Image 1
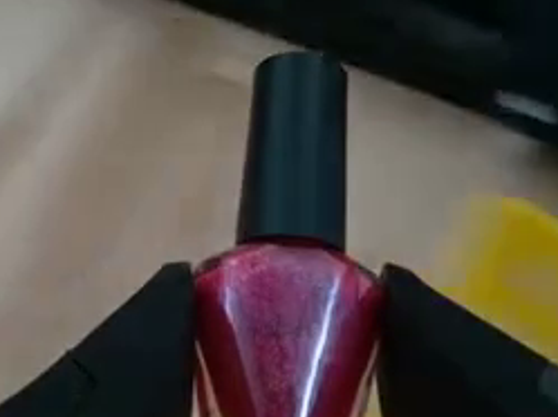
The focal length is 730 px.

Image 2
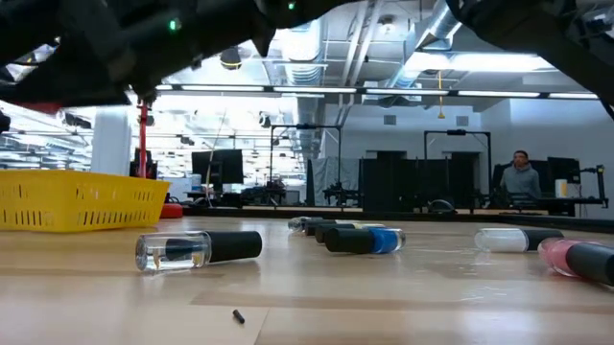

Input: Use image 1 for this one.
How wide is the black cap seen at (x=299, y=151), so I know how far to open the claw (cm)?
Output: 1.5
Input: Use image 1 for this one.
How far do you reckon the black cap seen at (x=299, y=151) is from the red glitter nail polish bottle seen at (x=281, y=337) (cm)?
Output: 2.8
